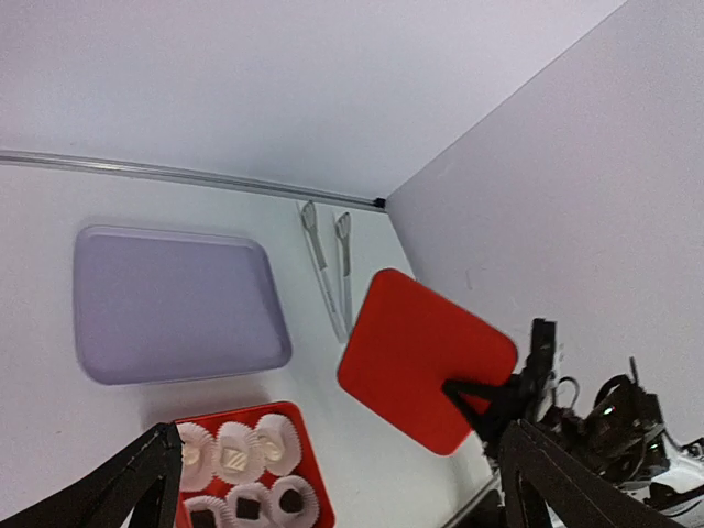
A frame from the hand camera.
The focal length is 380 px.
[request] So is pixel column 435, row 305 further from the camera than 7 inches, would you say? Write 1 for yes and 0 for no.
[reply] 1
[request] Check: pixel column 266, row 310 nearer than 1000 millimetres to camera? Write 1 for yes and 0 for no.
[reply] 1
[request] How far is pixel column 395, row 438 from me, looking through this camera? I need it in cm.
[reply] Approximately 60.0 centimetres
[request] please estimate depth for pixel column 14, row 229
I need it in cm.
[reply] Approximately 35.8 centimetres
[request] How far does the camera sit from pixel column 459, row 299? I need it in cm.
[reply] Approximately 85.4 centimetres
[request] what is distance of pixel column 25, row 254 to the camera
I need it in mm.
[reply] Approximately 357 millimetres
